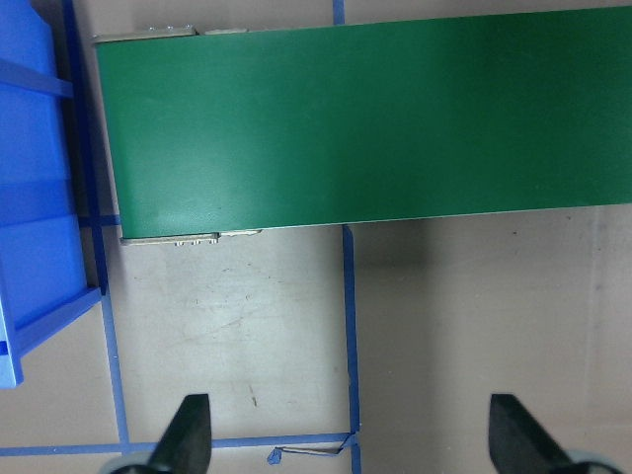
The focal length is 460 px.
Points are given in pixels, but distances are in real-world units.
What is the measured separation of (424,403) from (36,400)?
396mm

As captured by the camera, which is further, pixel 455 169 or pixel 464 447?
pixel 464 447

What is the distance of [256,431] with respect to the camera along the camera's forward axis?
0.473m

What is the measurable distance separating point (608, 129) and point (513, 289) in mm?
168

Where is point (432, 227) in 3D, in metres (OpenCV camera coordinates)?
(0.109, -0.011, 0.439)

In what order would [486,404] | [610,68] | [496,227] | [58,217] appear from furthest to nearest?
[486,404], [496,227], [58,217], [610,68]

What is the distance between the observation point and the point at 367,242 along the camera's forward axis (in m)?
0.441

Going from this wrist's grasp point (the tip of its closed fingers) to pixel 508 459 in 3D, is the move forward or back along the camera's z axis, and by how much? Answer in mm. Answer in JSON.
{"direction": "back", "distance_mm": 29}

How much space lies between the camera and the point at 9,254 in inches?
12.96

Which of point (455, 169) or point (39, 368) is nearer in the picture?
point (455, 169)

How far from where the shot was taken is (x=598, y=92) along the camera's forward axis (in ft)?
1.155

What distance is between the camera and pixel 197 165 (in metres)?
0.359

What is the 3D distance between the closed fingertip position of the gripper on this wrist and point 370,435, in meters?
0.349

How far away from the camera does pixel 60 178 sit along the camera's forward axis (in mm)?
405

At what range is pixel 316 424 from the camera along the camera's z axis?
1.549 ft

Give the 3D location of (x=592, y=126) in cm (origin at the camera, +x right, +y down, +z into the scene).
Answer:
(21.3, -8.7, 35.5)

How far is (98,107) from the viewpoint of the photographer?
418mm

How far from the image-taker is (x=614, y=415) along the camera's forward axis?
473 millimetres

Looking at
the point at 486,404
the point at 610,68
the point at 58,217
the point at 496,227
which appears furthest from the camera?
the point at 486,404

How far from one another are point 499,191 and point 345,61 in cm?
15.7

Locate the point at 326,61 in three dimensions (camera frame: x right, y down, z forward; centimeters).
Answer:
(0.6, -13.4, 34.7)

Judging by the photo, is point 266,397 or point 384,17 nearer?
point 384,17

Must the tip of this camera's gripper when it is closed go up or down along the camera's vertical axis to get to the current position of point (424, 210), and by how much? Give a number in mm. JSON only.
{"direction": "up", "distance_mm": 80}

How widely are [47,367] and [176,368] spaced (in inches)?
5.09

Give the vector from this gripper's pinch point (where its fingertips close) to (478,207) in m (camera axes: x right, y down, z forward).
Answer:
(0.114, -0.082, 0.203)

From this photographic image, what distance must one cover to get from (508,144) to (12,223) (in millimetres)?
379

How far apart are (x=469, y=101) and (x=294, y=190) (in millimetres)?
151
